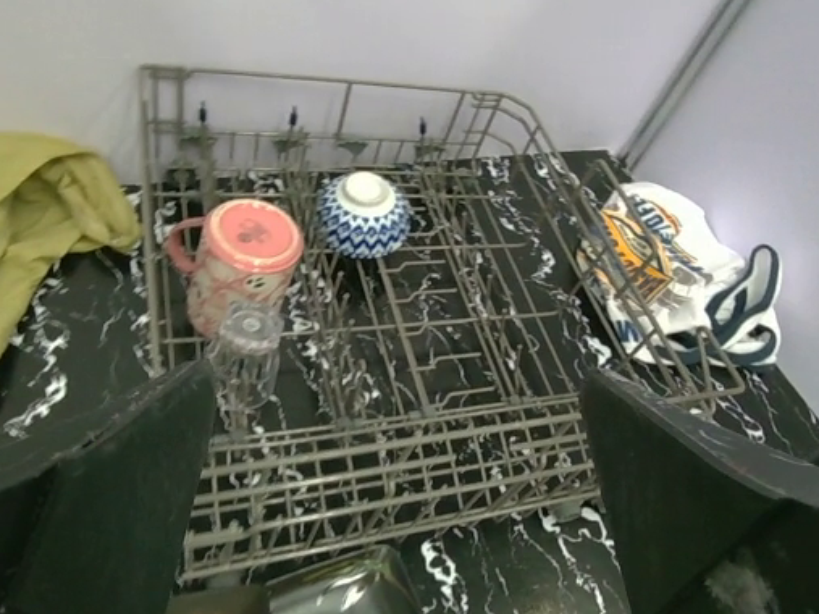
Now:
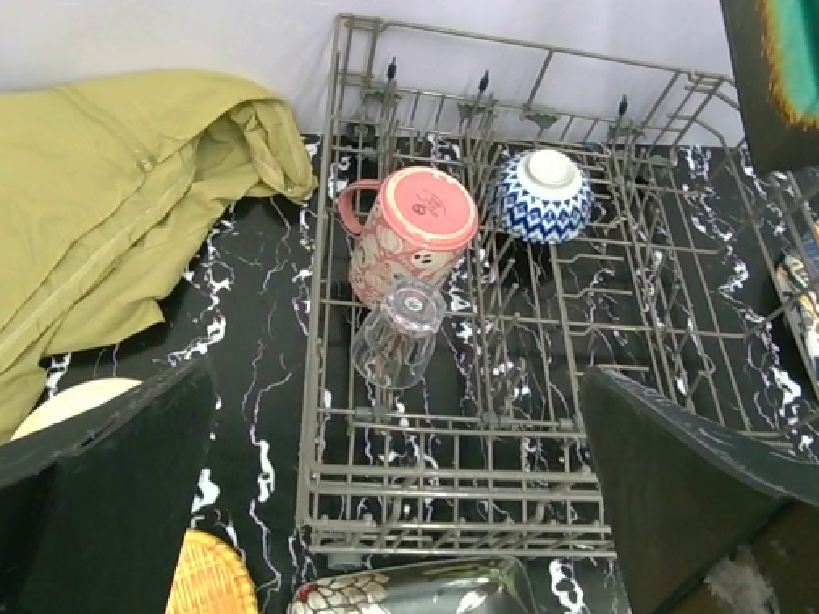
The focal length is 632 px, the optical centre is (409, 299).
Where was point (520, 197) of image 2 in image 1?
[343, 218]
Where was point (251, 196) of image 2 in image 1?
[75, 252]
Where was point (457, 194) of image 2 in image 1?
[279, 219]
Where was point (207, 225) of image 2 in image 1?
[31, 286]
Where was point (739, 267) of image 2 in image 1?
[546, 255]
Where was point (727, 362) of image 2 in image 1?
[547, 338]
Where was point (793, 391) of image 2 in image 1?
[605, 354]
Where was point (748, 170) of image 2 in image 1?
[542, 172]
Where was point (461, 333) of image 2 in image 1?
[307, 352]
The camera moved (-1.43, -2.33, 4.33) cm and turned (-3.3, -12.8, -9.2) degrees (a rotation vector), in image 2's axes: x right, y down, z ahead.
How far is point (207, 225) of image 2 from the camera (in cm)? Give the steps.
Match in image 1: (31, 286)
Lens distortion: small
Without the rotation = (31, 286) rotated by (3.3, 12.8, 9.2) degrees = (210, 208)
Parallax in y = 208 - 225 = -17 px
Pixels from centre = 208 - 299 = -91 px
Depth = (focal length · move down - pixels from centre · move ahead) / parallax = (632 · (-2.33) - (-91) · 4.33) / (-17) = (-1472.56 - (-394.03)) / (-17) = -1078.53 / (-17) = 63.4 cm
